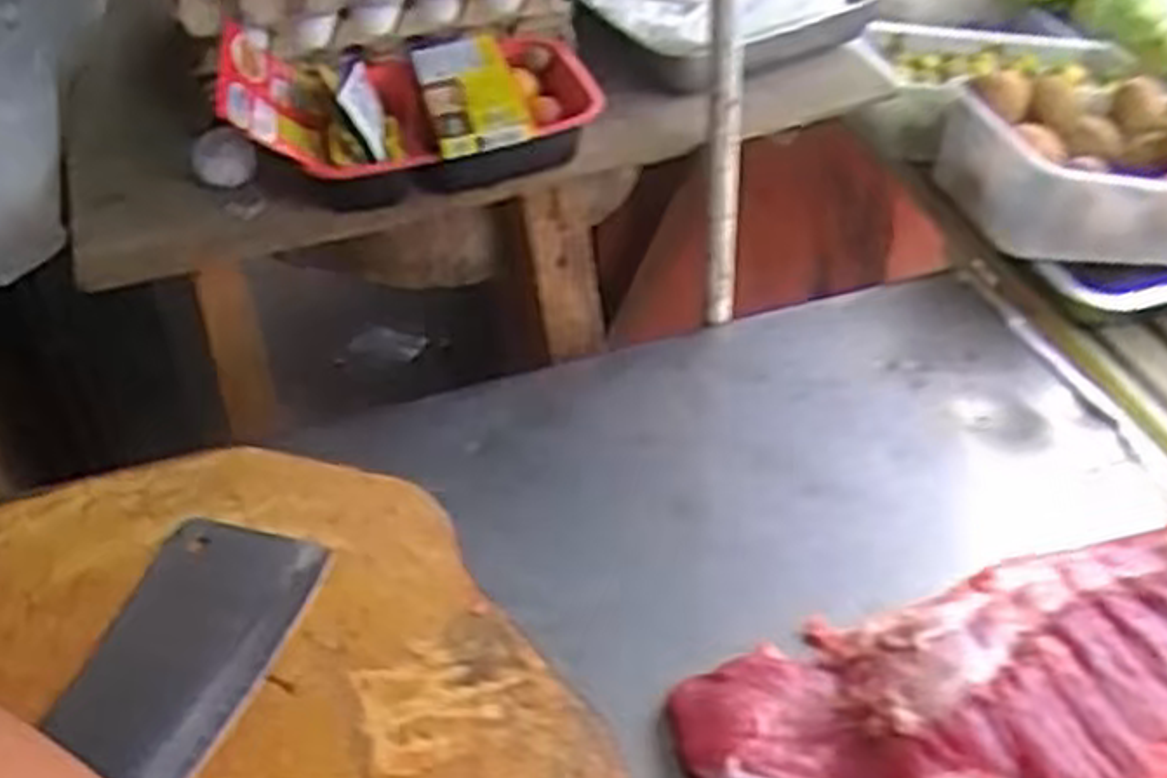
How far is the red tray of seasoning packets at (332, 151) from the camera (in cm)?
92.2
